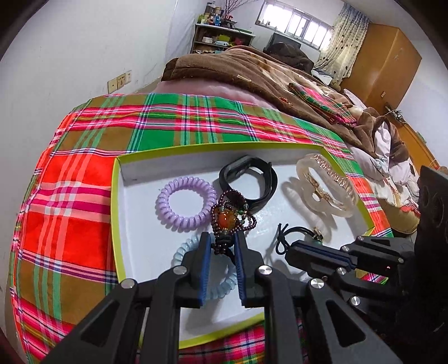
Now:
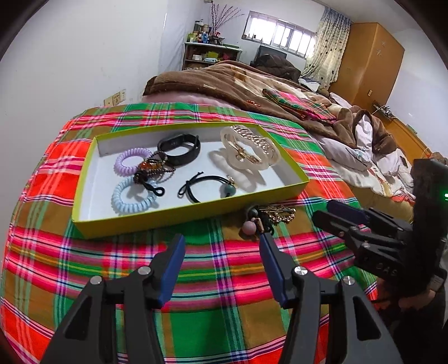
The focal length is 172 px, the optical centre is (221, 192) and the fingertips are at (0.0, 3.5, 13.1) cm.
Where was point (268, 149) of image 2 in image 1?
[351, 192]
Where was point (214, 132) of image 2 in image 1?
[281, 153]
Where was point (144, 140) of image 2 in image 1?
[193, 162]
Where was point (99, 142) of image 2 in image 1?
[124, 164]
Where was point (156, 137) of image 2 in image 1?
[210, 158]
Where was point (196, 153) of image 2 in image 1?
[273, 191]
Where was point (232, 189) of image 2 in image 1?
[319, 245]
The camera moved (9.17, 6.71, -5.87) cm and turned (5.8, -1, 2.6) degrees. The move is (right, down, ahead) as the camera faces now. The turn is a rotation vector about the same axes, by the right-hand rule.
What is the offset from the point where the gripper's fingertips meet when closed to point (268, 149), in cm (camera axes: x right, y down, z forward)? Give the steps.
Same point in image 1: (351, 192)
Lens distortion: too large to triangulate
Depth: about 21.0 cm
Right of the camera: about 6.1 cm
Down from the camera: about -5.6 cm
From the fingertips = (right, down, depth) - fingertips = (6.1, -5.6, 21.0) - (0.0, 3.5, 13.1) = (6.1, -9.1, 7.9) cm
Would the fingertips close on that exact spot? no
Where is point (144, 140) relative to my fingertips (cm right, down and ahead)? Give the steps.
Same point in image 1: (193, 162)
Lens distortion: too large to triangulate
Depth: about 23.1 cm
Right of the camera: about -11.4 cm
Down from the camera: about -7.8 cm
From the fingertips = (right, down, depth) - fingertips = (-11.4, -7.8, 23.1) - (0.0, 3.5, 13.1) = (-11.4, -11.3, 10.0) cm
Would the fingertips close on that exact spot? no
